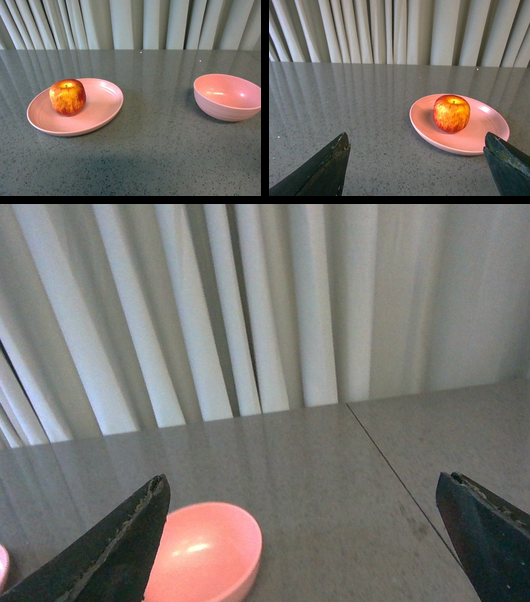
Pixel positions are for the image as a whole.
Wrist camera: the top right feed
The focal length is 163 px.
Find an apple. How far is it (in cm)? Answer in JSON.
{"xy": [451, 113], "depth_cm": 29.1}
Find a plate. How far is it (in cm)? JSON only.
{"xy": [481, 136], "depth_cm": 32.0}
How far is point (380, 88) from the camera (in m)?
0.520
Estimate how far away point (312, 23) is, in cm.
67.7
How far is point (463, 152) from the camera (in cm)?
26.1
